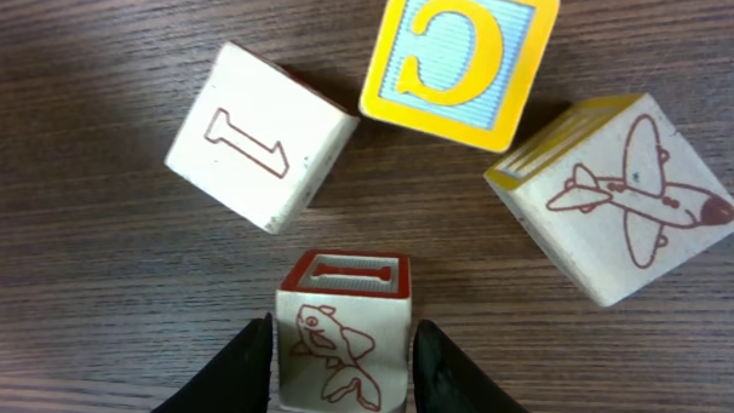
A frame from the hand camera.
Prompt: For the hand to aim right at the white cube at <262, 139>, up or down according to its camera?
Response: up

Prompt: Does the direction the gripper faces take it within 3 centimeters of the neighbour cube at <465, 26>?
Response: No.

Prompt: Should the hand be moved left or right to match up with the white cube at <262, 139>?
Response: left

